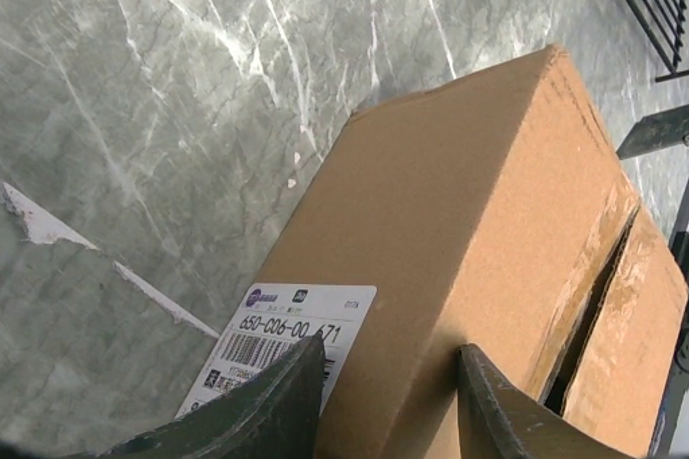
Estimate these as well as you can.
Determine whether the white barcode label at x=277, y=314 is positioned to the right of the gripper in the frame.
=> no
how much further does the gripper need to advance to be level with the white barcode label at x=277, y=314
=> 3cm
